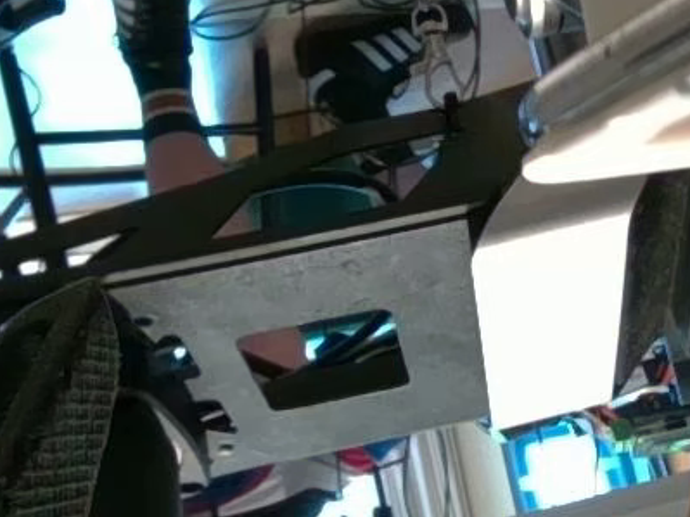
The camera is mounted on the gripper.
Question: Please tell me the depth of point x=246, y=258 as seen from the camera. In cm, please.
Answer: 35.2 centimeters

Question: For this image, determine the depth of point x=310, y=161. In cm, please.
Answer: 37.6 centimeters

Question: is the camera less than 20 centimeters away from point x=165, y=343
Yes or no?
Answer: no

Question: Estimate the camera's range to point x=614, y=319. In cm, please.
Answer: 38.3 centimeters

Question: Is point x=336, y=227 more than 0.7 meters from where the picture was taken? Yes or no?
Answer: no

